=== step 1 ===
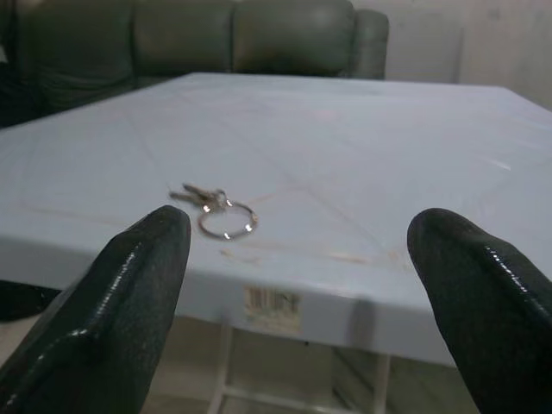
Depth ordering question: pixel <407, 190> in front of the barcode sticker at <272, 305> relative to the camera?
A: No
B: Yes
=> A
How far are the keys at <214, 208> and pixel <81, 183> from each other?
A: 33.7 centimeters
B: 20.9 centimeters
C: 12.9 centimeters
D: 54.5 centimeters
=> C
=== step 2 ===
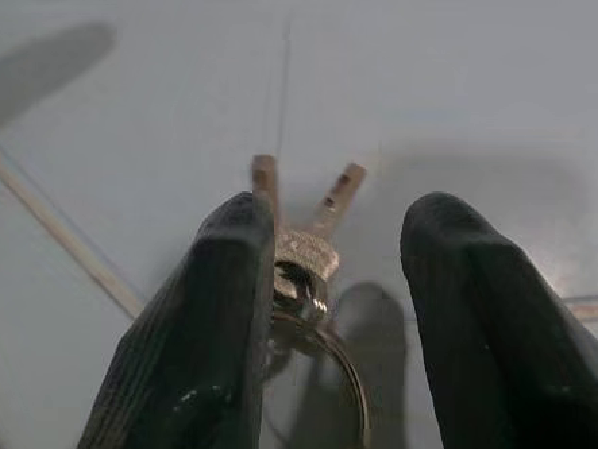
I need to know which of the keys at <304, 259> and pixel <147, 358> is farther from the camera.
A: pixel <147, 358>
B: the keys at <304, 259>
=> B
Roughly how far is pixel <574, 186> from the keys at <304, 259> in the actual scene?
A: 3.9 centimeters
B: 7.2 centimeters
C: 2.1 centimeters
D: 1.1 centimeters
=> B
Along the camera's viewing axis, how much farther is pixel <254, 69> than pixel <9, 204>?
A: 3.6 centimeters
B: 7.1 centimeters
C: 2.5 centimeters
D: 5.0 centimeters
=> C
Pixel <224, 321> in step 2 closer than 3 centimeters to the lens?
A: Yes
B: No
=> B
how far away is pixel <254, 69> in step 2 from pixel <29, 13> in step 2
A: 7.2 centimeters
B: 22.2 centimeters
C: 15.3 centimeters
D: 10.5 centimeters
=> A
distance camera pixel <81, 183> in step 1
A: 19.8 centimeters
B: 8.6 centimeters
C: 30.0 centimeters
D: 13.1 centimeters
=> C
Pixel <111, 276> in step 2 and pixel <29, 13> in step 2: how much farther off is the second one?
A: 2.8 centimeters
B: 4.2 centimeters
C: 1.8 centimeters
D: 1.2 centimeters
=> B
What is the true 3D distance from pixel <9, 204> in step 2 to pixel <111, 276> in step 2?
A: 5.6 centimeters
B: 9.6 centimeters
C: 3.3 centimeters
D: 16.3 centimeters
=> C
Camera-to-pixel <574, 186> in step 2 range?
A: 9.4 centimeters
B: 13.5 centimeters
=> B
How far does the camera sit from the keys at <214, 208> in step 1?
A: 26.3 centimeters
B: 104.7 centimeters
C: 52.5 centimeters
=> A
